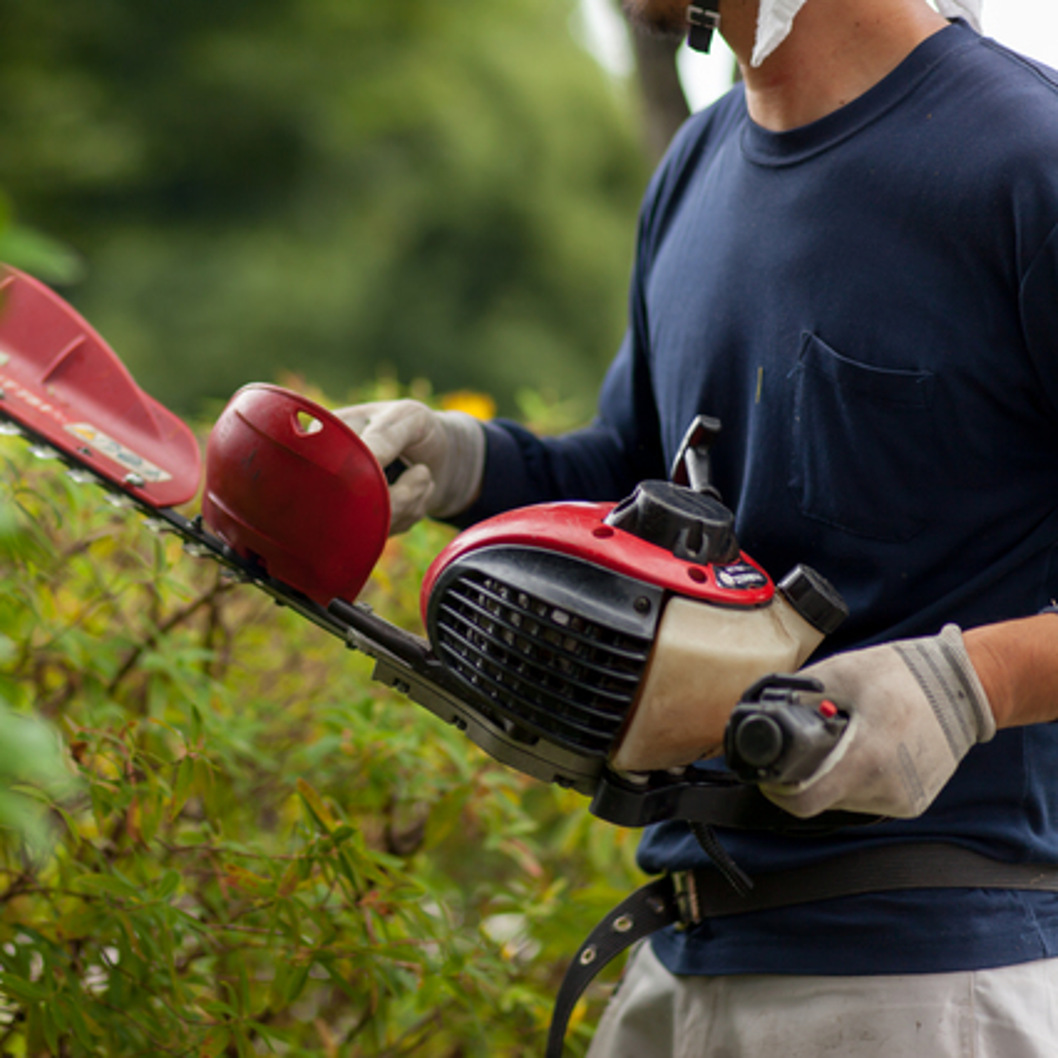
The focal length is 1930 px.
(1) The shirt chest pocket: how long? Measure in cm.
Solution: approximately 13.8 cm
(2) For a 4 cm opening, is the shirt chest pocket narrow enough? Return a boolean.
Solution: false
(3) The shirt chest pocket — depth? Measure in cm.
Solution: approximately 124.8 cm
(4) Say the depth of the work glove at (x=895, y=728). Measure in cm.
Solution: approximately 111.6 cm
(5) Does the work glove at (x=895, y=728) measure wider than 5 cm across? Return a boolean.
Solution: true
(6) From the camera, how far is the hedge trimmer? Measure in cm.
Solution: approximately 122.9 cm
